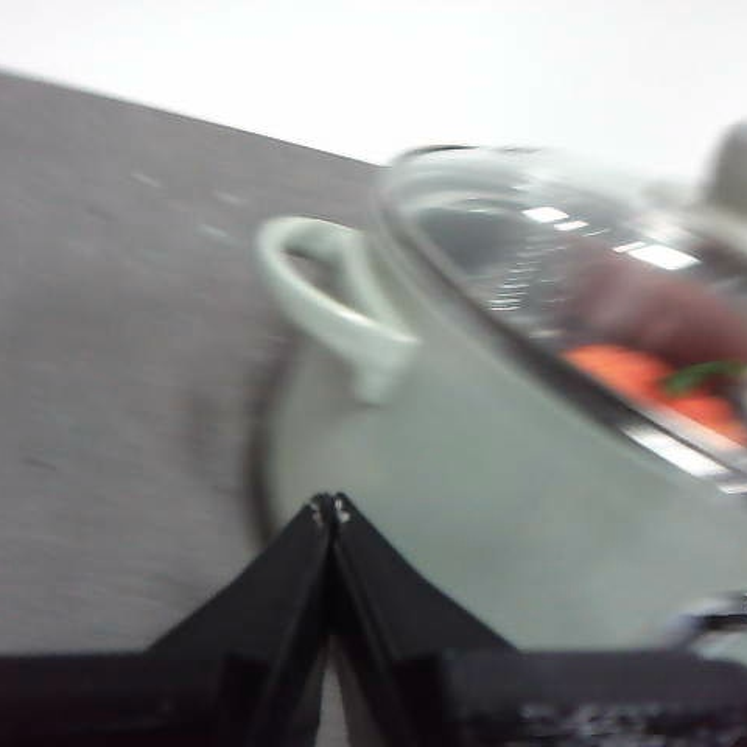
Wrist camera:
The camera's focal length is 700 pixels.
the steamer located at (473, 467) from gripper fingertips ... 6.8 cm
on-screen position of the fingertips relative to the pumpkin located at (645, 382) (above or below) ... Below
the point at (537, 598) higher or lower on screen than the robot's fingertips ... Lower
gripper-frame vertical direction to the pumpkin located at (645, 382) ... Down
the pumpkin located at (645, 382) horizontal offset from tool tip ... Right 12.4 cm
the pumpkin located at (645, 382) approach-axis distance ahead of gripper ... 14.5 cm
